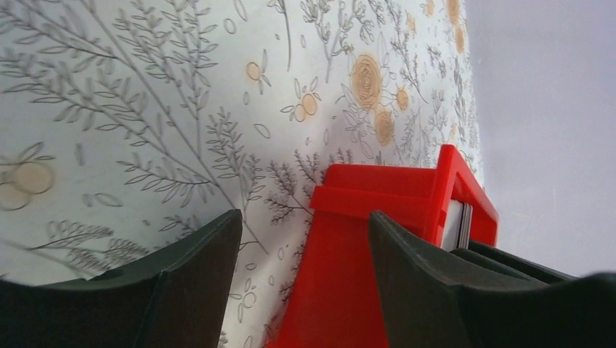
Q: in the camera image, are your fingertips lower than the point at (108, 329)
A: No.
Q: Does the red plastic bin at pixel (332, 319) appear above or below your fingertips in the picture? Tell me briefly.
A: In the picture, the red plastic bin at pixel (332, 319) is below the fingertips.
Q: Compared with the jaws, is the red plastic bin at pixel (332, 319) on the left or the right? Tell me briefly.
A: Hmm, right.
